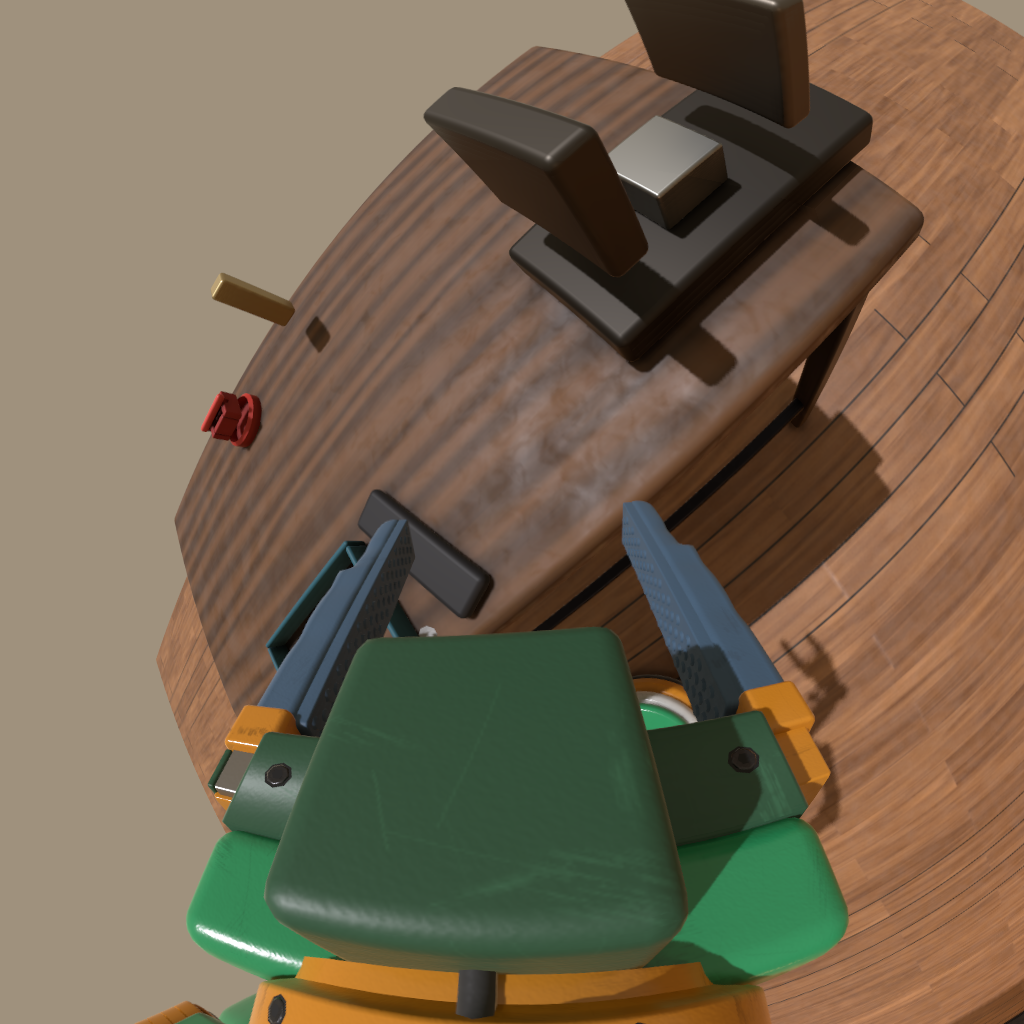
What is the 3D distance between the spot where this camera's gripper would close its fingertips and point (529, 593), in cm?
27.4

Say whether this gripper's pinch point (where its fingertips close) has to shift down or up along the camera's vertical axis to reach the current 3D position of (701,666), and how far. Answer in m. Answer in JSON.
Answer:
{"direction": "down", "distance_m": 0.026}

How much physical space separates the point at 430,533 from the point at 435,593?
0.211 feet

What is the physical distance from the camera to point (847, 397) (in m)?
0.966

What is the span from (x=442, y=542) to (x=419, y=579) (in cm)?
4.8

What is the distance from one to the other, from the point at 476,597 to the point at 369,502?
18.0 cm

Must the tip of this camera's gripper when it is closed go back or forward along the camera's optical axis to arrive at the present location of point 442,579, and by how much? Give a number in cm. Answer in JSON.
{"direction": "forward", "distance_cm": 28.7}

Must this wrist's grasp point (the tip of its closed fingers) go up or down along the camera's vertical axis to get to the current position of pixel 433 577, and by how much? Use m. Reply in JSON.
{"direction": "down", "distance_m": 0.061}

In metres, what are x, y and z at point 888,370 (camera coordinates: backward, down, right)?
(-0.901, -0.397, 1.055)

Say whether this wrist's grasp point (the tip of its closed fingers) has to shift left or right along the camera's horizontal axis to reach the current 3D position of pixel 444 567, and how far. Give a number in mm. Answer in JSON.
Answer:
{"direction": "left", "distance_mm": 71}

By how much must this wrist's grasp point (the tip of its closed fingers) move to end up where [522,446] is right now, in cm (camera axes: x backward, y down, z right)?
(-27.5, -7.2, 0.9)

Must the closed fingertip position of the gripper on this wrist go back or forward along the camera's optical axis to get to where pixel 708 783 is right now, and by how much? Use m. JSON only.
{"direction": "back", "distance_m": 0.121}

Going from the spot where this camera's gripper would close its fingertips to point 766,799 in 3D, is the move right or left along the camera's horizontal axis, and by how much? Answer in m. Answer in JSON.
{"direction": "right", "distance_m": 0.031}

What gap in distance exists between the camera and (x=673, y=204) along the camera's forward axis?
30.0cm

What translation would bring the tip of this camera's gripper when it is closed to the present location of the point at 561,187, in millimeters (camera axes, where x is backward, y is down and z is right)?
(-31, -184, 25)

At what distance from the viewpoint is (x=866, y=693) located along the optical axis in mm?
886

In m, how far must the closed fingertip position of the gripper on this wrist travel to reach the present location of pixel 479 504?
0.297

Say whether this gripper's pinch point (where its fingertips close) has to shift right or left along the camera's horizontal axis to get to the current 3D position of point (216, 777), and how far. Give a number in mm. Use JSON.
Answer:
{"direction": "left", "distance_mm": 55}

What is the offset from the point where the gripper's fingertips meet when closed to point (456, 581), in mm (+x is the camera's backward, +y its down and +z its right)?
(-278, 63, -58)

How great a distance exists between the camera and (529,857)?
25 mm
